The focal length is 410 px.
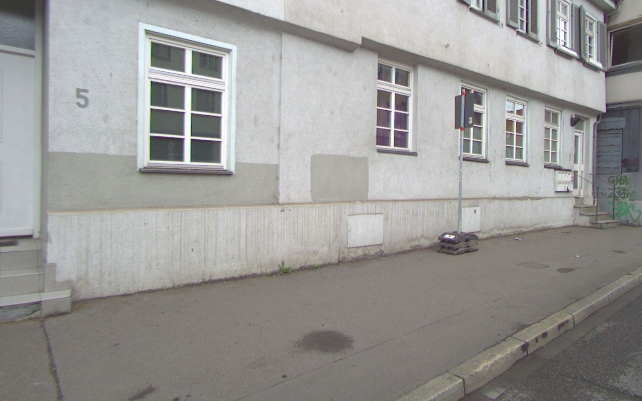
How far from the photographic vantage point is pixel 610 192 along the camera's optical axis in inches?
534

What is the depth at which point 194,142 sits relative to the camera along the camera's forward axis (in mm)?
5421

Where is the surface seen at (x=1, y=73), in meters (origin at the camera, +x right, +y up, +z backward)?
(-3.66, 1.41, -4.89)

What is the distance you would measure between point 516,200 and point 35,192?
964 cm

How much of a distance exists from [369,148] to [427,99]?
1839mm

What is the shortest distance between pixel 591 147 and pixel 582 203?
2150 millimetres

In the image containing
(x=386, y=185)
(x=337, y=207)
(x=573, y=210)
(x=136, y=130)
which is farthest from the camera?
(x=573, y=210)

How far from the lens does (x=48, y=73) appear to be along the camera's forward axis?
449 centimetres

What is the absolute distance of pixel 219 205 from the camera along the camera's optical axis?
18.0ft

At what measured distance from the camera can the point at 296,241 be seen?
241 inches

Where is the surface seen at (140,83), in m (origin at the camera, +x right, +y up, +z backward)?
(-2.14, 1.33, -4.97)

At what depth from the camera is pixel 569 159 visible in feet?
39.2

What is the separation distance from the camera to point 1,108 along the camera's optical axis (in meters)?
4.92

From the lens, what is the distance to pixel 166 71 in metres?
5.18

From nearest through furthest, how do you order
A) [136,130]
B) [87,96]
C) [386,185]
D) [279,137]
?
[87,96] → [136,130] → [279,137] → [386,185]

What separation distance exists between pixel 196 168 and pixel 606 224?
11723mm

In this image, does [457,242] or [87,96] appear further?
[457,242]

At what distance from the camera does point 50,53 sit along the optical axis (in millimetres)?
4436

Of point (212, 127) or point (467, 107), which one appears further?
point (467, 107)

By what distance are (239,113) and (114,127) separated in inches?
61.3

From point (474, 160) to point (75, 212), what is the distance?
25.1ft

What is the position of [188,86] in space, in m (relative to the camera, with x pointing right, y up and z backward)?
(-1.71, 1.42, -5.39)

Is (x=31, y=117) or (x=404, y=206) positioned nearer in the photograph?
(x=31, y=117)
